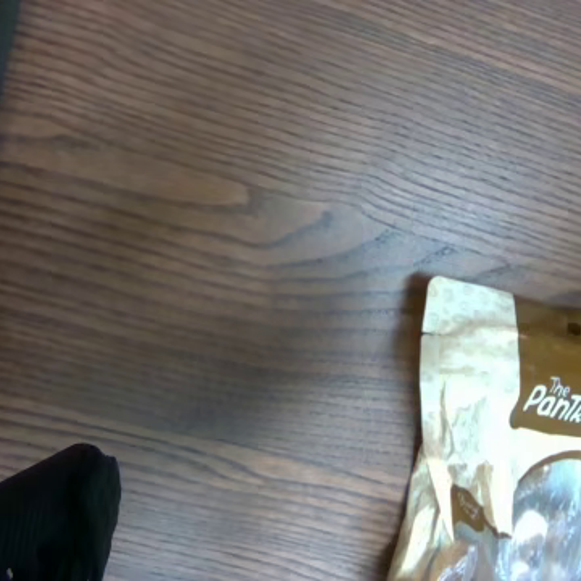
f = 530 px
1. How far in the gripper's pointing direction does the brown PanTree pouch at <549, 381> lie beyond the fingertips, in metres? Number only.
0.12
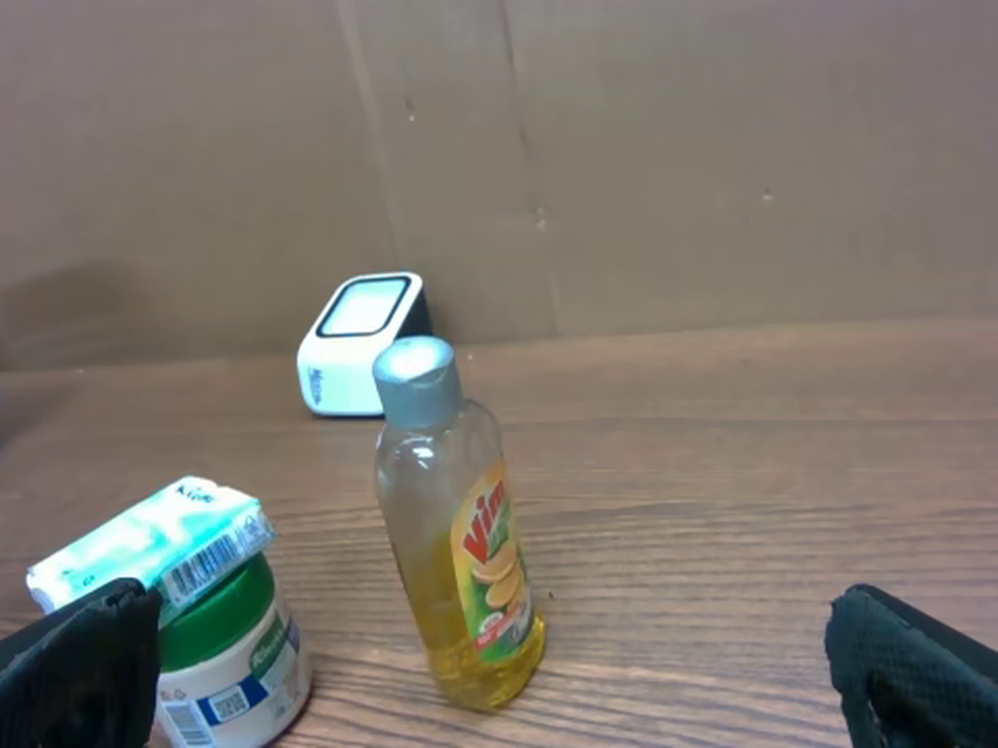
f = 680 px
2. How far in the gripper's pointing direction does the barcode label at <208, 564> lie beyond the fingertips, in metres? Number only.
0.14
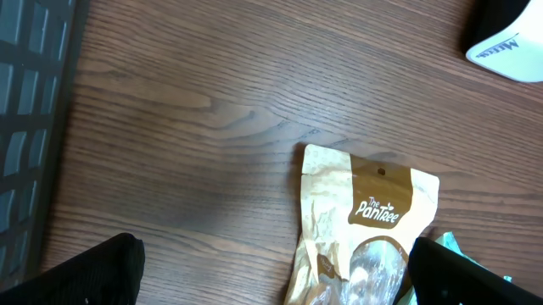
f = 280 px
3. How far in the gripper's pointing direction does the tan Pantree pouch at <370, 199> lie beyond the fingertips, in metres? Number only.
0.12
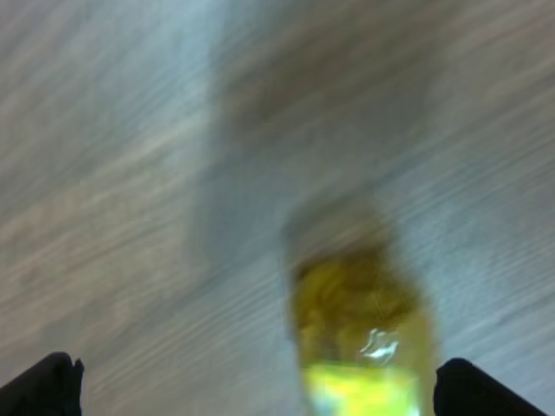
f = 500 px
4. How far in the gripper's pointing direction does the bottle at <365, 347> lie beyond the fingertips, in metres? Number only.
0.08
